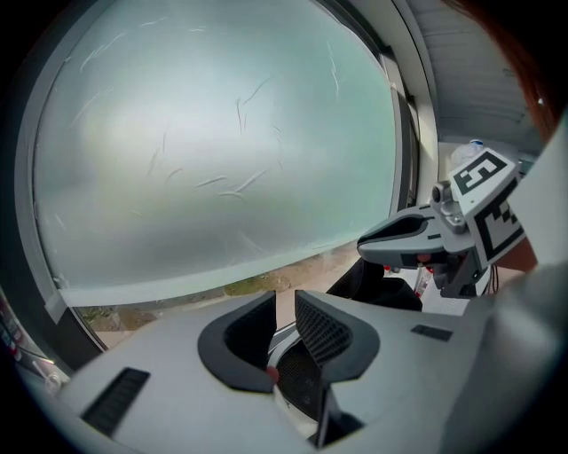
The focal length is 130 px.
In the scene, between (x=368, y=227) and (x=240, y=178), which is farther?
(x=368, y=227)

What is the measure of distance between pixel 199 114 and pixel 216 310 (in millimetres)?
295

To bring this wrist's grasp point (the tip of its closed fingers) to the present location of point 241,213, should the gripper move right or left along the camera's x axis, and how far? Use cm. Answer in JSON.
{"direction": "left", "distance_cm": 9.8}

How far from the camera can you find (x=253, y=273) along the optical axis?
0.322 m

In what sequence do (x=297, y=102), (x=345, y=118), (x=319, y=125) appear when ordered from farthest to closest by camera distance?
(x=345, y=118) → (x=319, y=125) → (x=297, y=102)

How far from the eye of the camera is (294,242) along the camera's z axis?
37.3cm

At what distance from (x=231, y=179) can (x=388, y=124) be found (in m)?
1.068

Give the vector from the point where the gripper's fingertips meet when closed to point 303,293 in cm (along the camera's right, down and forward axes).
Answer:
(0.6, -0.1, -1.4)

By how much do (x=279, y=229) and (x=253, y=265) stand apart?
11.0 centimetres

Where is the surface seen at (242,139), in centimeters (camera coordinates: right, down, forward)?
(-8.4, -17.0, 23.1)

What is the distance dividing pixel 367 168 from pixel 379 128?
1.020 ft

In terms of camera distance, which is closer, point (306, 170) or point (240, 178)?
point (240, 178)

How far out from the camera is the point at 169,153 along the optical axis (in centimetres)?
16.8

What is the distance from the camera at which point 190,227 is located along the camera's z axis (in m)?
0.218

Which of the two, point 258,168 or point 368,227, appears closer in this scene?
point 258,168

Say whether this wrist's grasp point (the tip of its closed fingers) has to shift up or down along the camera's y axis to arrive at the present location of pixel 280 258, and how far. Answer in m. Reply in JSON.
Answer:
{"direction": "down", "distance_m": 0.037}

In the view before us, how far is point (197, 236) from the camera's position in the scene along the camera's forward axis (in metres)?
0.229

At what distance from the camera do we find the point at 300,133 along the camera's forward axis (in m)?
0.301

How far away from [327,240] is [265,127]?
15.58 inches

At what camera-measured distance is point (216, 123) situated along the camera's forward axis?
195 millimetres

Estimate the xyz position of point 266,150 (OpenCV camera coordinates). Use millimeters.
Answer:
(-40, -163, 265)

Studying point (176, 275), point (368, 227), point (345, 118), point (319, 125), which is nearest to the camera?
point (176, 275)

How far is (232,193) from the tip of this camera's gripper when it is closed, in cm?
21.3

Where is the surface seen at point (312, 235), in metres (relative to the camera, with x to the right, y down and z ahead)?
(0.087, 0.030, 0.415)

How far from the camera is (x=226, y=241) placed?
264mm

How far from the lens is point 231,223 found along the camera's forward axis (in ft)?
0.857

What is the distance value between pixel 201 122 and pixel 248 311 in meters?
0.290
